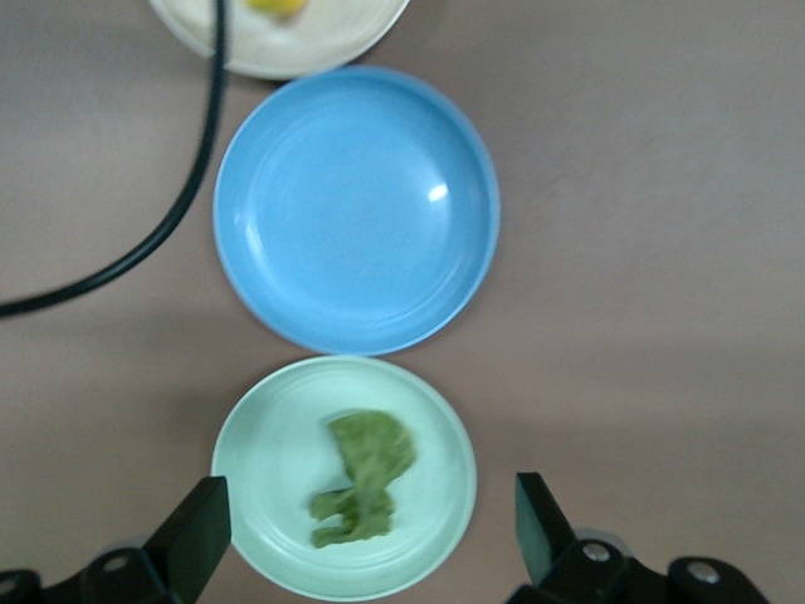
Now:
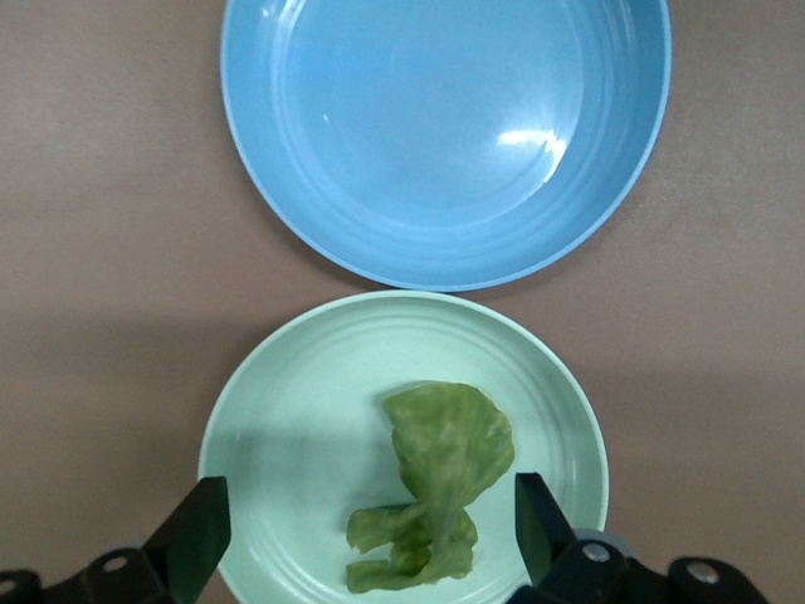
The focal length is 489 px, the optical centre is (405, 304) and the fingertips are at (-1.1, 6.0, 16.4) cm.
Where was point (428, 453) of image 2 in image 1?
[355, 457]
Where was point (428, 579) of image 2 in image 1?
[359, 535]
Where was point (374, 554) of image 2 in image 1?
[328, 522]
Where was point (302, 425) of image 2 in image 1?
[277, 442]
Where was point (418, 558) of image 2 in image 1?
[355, 523]
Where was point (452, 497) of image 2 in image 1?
[369, 484]
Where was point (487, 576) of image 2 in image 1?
[405, 535]
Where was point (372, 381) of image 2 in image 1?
[322, 411]
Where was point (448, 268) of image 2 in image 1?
[367, 338]
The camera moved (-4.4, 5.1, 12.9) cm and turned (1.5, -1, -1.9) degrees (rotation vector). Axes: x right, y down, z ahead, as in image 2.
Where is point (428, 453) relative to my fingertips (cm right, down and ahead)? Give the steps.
Match in image 1: (355, 457)
Lens distortion: small
Without the rotation = (355, 457) rotated by (-1.5, 1, 1.9) degrees = (358, 469)
Parallax in x = 358 − 428 = -70 px
Pixels from centre = 358 − 405 = -47 px
Depth = (focal length × move right − pixels from centre × move ahead) ÷ parallax = (489 × (-4.4) − (-47) × 12.9) ÷ (-70) = (-2151.6 − (-606.3)) ÷ (-70) = -1545.3 ÷ (-70) = 22.1 cm
Right of the camera = (x − centre x) × depth ÷ focal length = (428 − 405) × 22.1 ÷ 489 = 1.0 cm
Down from the camera = (y − centre y) × depth ÷ focal length = (453 − 304) × 22.1 ÷ 489 = 6.7 cm
Offset = (right, down, depth) − fingertips = (1.0, 6.7, 22.1) − (-1.1, 6.0, 16.4) = (2.1, 0.7, 5.7) cm
If I closed now, would that point be between the fingertips? no
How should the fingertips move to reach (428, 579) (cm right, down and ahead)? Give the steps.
Match in image 1: (359, 535)
Lens distortion: small
Without the rotation = (359, 535) rotated by (-1.5, 1, 1.9) degrees = (359, 549)
Parallax in x = 359 − 428 = -69 px
Pixels from centre = 359 − 405 = -46 px
Depth = (focal length × move right − pixels from centre × move ahead) ÷ parallax = (489 × (-4.4) − (-46) × 12.9) ÷ (-69) = (-2151.6 − (-593.4)) ÷ (-69) = -1558.2 ÷ (-69) = 22.6 cm
Right of the camera ≈ 1.1 cm
Down from the camera ≈ 12.9 cm
Offset = (right, down, depth) − fingertips = (1.1, 12.9, 22.6) − (-1.1, 6.0, 16.4) = (2.2, 6.9, 6.2) cm
If I closed now, would that point be between the fingertips? no
